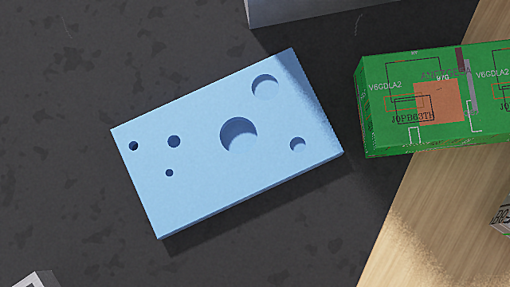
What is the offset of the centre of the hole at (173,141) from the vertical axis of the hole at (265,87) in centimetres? approx. 5.5 cm
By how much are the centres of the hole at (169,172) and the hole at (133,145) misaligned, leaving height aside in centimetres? approx. 2.3 cm
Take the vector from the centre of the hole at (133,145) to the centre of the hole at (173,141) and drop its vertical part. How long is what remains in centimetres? approx. 2.1 cm
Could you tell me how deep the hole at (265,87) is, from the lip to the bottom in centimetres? approx. 0.3 cm
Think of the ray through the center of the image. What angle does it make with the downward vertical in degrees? approx. 10°
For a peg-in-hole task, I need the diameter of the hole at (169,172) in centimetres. approx. 0.4 cm
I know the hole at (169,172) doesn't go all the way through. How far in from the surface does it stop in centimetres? approx. 0.4 cm
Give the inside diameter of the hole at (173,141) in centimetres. approx. 0.7 cm
